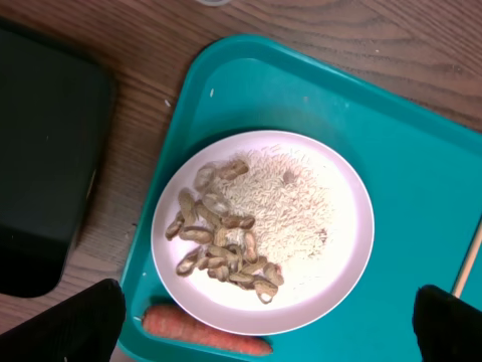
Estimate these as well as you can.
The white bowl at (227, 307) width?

Roughly 18.4 cm.

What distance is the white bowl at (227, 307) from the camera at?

Roughly 29.8 cm.

